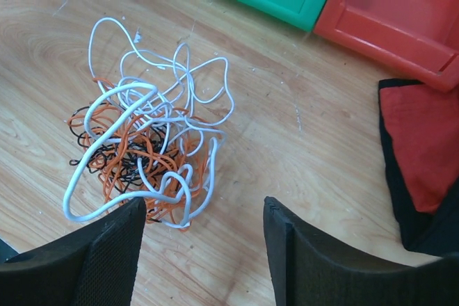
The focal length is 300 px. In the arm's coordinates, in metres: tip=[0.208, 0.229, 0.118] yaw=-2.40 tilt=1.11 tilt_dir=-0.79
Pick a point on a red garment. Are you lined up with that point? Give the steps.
Red garment: at (439, 124)
Going straight down, the gripper lands at: (218, 218)
Error right in the picture ≈ 0.186 m
Error up in the picture ≈ 0.075 m
Picture right, in the arm's axes = (cos(yaw), sin(yaw)) = (cos(-2.40), sin(-2.40)) = (-0.737, -0.675)
Picture up, in the arm's axes = (-sin(yaw), cos(yaw)) = (0.675, -0.737)
Move = error right · picture right + error up · picture up = 0.186 · (-0.737, -0.675) + 0.075 · (0.675, -0.737) = (-0.086, -0.181) m
New position = tip + move = (0.208, 0.229) + (-0.086, -0.181) = (0.122, 0.048) m
Distance to move = √((-0.086)² + (-0.181)²) = 0.200 m
Lined up (within 0.02 m)? 0.200 ≥ 0.02, so no
